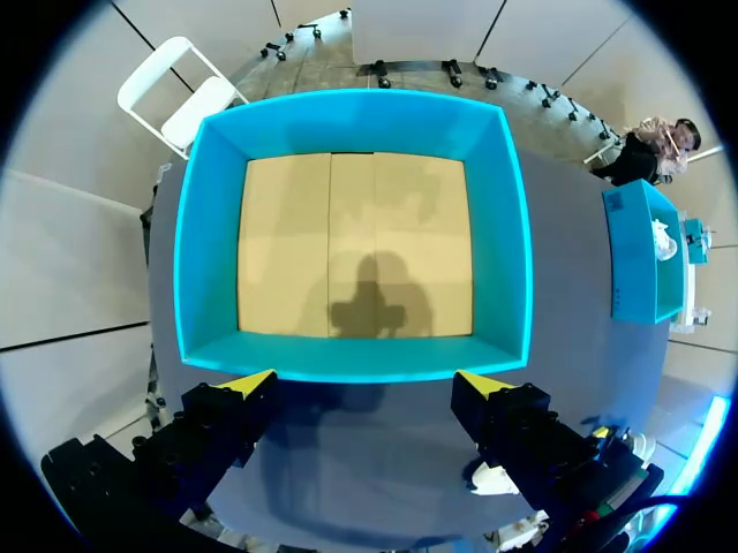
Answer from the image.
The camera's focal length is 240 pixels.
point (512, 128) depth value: 48.3 inches
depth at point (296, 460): 13.5 inches
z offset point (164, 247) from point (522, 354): 5.4 inches
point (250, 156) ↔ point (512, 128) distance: 68.4 inches
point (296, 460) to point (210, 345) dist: 10.7 inches
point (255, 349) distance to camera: 10.2 inches
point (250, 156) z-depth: 12.8 inches
